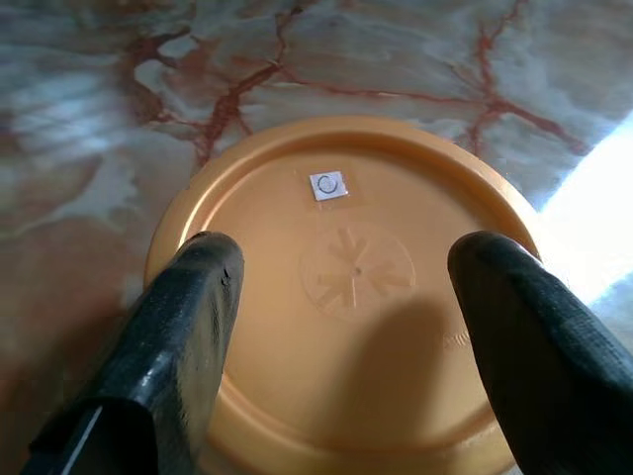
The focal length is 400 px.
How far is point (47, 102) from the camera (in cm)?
23.4
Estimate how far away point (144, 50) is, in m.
0.269
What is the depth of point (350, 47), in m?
0.291
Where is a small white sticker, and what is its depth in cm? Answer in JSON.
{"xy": [328, 186], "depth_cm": 14.2}
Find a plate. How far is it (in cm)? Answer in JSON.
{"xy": [346, 296], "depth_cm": 11.9}
